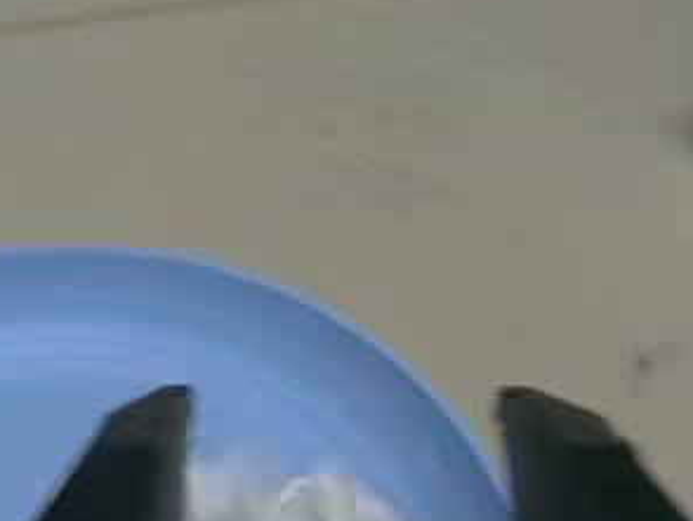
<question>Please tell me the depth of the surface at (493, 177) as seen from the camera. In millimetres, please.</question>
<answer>318</answer>
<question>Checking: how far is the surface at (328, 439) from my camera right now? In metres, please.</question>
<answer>0.207</answer>
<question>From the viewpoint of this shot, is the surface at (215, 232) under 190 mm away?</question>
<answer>No.</answer>
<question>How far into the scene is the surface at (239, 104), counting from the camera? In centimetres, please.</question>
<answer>34.2</answer>
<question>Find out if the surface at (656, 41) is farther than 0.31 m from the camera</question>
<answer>Yes.</answer>
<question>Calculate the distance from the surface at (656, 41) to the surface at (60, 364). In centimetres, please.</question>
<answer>27.9</answer>
